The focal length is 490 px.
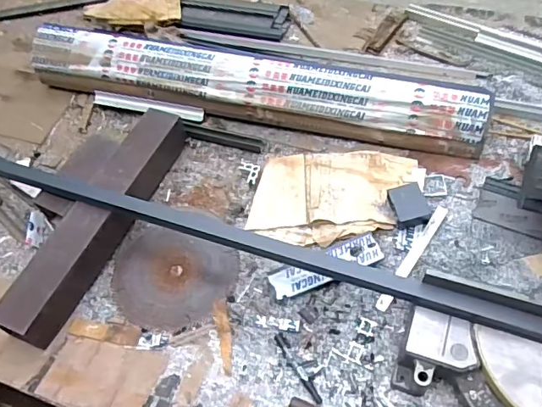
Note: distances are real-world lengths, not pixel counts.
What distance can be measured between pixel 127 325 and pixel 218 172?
0.372 meters

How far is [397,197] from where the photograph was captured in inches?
36.23

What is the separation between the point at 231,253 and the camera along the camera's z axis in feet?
3.135

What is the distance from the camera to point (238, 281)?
93.1 cm

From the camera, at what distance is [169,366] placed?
0.845 metres

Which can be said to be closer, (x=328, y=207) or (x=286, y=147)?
(x=328, y=207)

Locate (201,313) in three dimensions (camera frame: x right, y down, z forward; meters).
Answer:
(-0.127, 0.202, 0.917)

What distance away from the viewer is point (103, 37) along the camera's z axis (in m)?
1.176

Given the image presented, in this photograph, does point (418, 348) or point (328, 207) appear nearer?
point (418, 348)

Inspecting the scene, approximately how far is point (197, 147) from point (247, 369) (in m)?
0.517

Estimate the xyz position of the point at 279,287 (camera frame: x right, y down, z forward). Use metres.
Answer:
(0.015, 0.152, 0.896)

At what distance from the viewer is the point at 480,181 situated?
3.180 feet

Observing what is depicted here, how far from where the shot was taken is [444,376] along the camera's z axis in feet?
2.406

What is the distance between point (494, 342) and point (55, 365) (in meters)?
0.715

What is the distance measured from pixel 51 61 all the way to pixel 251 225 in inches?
25.14

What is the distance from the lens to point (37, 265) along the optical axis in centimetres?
87.5

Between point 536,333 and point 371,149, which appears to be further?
point 371,149

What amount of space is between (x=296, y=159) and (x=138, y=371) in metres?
0.517

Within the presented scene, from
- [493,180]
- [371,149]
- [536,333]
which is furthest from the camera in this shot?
[371,149]

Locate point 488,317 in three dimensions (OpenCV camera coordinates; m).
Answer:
(0.329, 0.173, 0.734)

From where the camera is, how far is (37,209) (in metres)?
1.037

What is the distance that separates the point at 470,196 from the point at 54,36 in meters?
1.007

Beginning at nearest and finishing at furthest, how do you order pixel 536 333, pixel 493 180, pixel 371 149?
pixel 536 333, pixel 493 180, pixel 371 149
